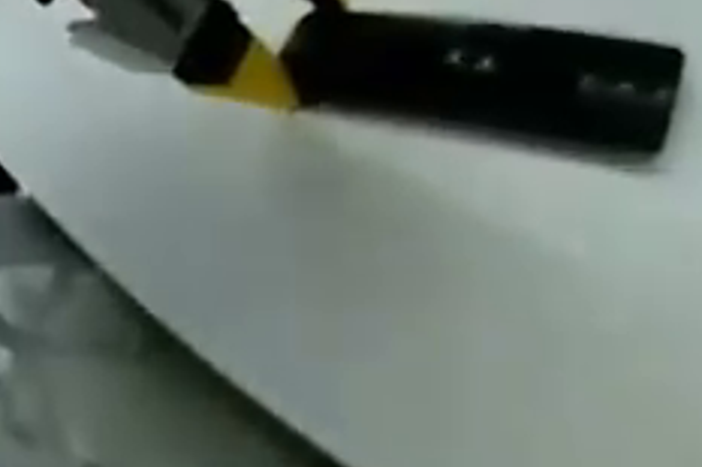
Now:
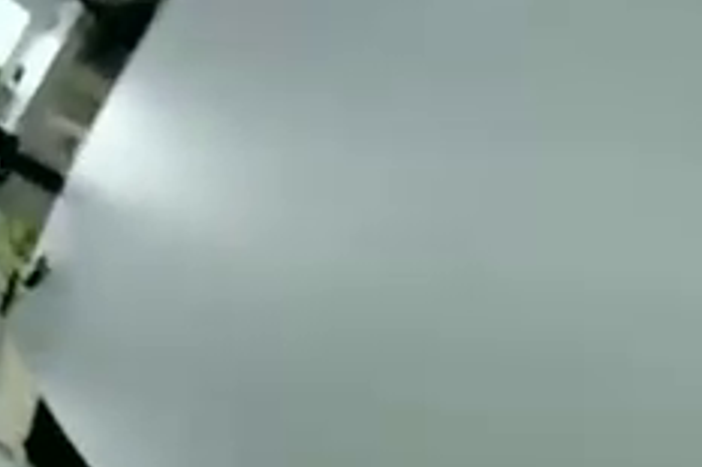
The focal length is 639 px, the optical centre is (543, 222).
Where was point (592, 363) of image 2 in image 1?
[560, 20]
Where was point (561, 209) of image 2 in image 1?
out of view
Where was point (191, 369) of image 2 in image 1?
hidden
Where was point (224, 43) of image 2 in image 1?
out of view
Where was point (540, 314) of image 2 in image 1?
out of view
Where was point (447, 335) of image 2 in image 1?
out of view
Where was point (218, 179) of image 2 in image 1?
out of view
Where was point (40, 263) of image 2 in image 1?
out of view
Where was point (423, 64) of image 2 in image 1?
out of view
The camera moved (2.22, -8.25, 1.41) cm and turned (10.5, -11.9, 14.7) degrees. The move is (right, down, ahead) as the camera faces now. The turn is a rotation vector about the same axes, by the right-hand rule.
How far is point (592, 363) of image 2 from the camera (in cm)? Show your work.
Match in image 1: (560, 20)
Lens distortion: too large to triangulate
Depth ≈ 20.7 cm
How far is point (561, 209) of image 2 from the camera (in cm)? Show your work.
Match in image 1: out of view, so can't triangulate
Depth ≈ 24.3 cm
